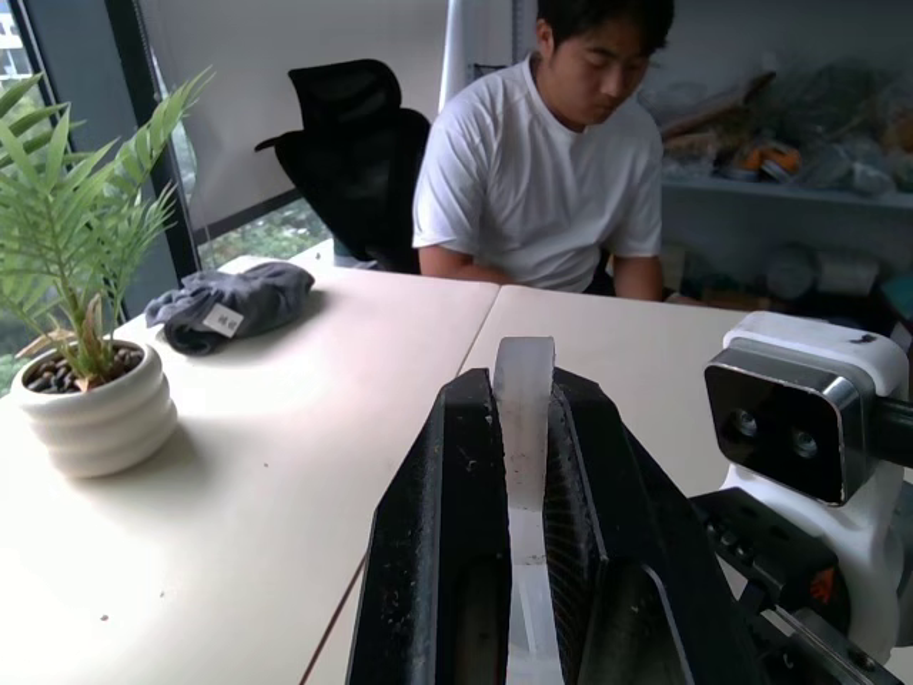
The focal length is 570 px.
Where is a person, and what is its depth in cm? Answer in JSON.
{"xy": [542, 156], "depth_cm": 95.8}
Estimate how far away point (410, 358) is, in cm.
56.7
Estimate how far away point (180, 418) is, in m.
0.474
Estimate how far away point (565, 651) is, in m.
0.069
